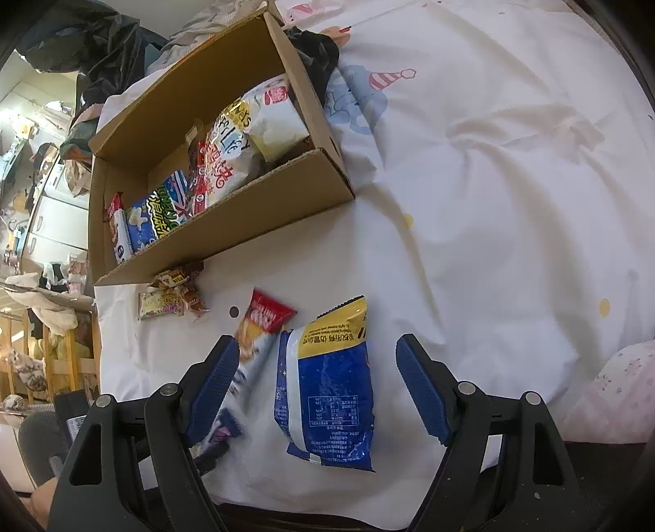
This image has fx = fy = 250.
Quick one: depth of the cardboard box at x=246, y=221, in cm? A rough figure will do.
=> 18 centimeters
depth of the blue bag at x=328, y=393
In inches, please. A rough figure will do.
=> 5 inches
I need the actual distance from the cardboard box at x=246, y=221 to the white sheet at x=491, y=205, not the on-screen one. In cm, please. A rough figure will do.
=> 18 centimeters
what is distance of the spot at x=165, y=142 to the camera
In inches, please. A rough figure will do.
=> 10 inches
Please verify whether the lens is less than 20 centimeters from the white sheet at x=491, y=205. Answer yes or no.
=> Yes
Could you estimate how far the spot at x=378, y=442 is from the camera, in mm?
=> 140 millimeters
